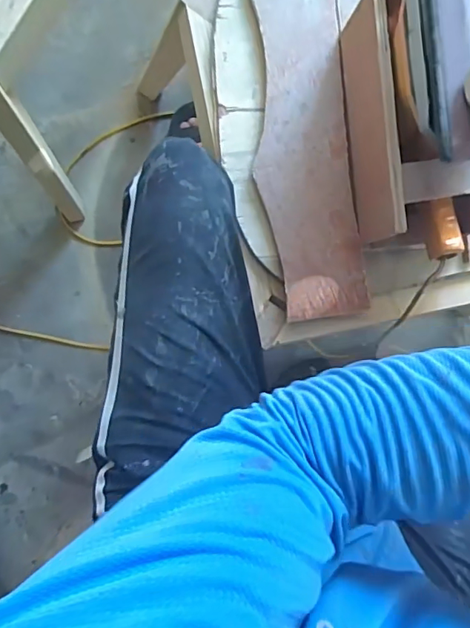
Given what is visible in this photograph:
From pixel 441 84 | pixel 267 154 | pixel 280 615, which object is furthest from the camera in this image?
pixel 267 154

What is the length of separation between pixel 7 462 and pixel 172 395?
674 millimetres

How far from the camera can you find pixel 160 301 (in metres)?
0.443

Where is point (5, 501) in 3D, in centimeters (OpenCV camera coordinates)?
(-43.1, 35.1, 95.5)

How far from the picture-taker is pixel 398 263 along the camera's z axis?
0.591 metres

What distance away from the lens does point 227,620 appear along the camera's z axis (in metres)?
0.174

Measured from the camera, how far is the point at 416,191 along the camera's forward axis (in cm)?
50.5

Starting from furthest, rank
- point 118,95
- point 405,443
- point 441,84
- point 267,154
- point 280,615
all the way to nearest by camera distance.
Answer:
point 118,95, point 267,154, point 441,84, point 405,443, point 280,615

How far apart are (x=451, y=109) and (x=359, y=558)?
38.1 cm

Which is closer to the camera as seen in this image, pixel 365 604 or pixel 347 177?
pixel 365 604

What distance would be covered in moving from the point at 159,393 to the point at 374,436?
0.246 m

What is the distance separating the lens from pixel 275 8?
570 millimetres

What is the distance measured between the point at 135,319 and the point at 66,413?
597mm

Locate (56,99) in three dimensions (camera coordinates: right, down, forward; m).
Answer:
(-0.350, -0.422, 0.968)

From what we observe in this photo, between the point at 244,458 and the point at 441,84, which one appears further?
the point at 441,84

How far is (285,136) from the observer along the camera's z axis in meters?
0.574

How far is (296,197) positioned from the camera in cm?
57.9

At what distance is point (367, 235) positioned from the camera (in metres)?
0.577

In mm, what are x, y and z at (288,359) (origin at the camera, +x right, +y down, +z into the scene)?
(109, 93, 1019)

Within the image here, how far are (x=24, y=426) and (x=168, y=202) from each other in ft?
2.272

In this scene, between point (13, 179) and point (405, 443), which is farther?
point (13, 179)

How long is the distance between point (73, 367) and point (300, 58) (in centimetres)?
69.5

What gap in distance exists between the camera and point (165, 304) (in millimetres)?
443
